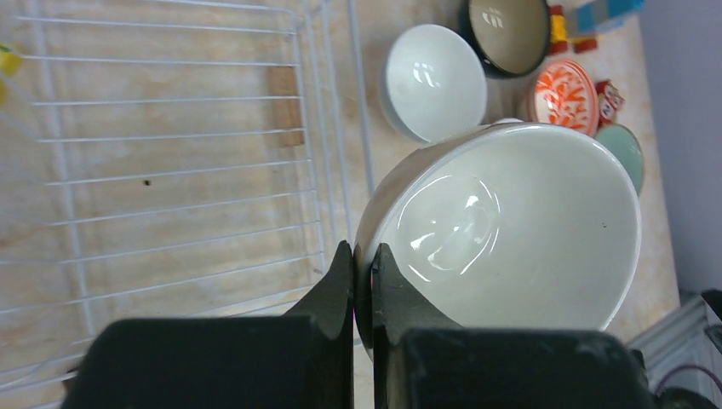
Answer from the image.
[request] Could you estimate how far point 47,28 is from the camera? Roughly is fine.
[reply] Approx. 0.29 meters.
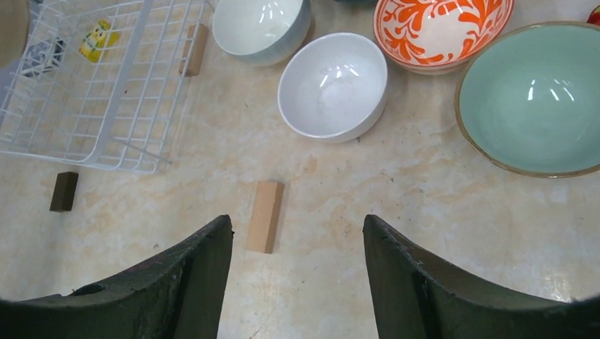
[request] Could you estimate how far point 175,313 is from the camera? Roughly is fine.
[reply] Approx. 0.08 meters.
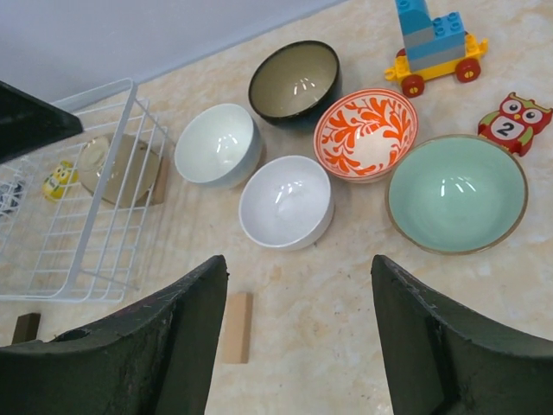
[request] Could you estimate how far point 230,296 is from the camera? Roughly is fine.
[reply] Approx. 0.44 meters.
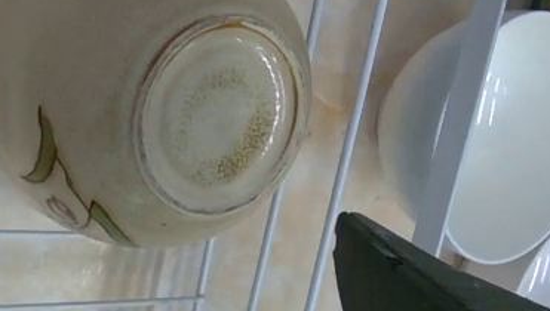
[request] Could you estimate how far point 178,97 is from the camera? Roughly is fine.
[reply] Approx. 0.18 meters.
